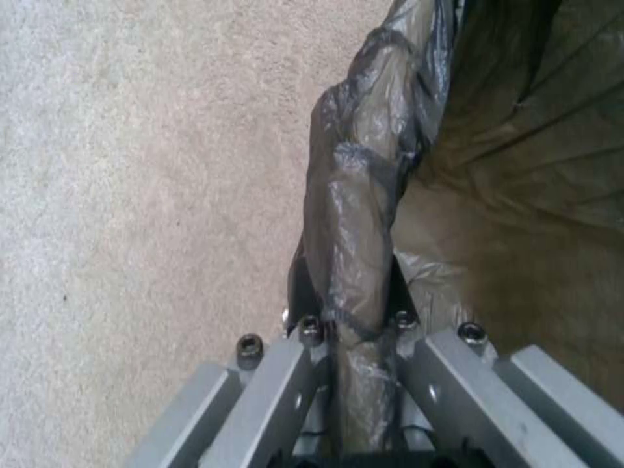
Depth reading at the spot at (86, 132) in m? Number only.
0.252
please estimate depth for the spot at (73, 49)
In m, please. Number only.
0.262
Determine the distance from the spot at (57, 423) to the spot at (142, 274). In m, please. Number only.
0.088
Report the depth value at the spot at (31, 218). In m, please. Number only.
0.230
